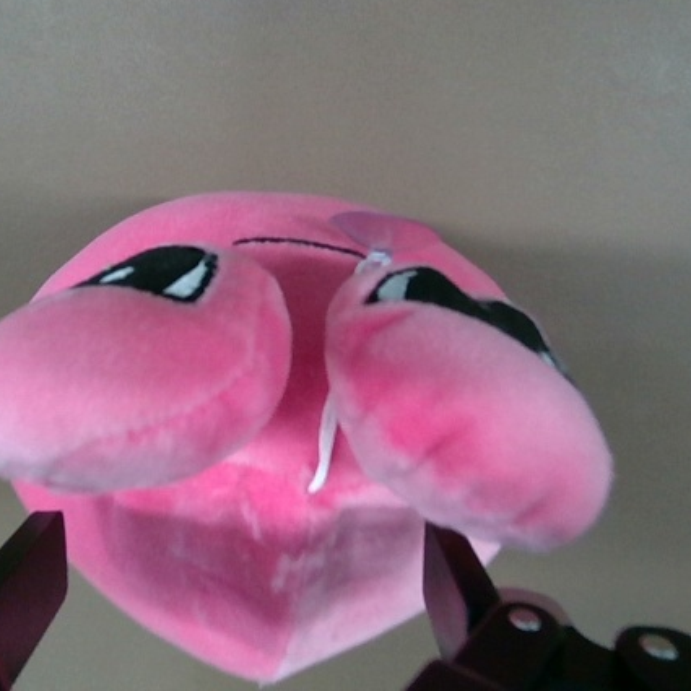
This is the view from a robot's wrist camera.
gripper translation to the pink toy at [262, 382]:
Right by 0.00 meters, up by 0.05 meters and back by 0.05 meters
